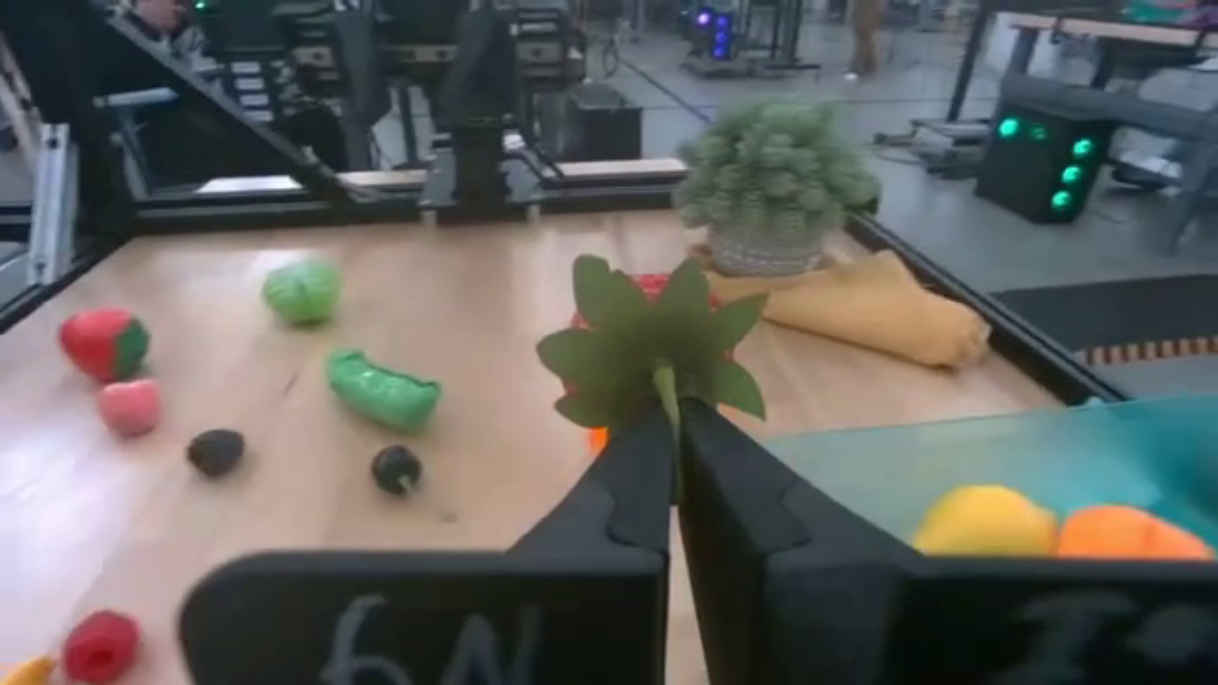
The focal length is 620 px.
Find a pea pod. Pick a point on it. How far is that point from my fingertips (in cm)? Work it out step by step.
Where the fingertips would meet: pixel (666, 442), depth ≈ 10.9 cm
Pea pod: pixel (387, 396), depth ≈ 34.6 cm
Ahead = object depth - fingertip depth = 34.6 - 10.9 = 23.7 cm
Right of the fingertips ≈ -13.4 cm
Down from the fingertips ≈ 1.5 cm
Total distance = sqrt(ahead^2 + right^2 + down^2) = sqrt(23.7^2 + (-13.4)^2 + 1.5^2) = 27.3 cm
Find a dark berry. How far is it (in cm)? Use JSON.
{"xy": [217, 446], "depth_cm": 32.3}
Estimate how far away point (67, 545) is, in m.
0.288
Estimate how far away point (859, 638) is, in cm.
4.5
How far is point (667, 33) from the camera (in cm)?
505.2
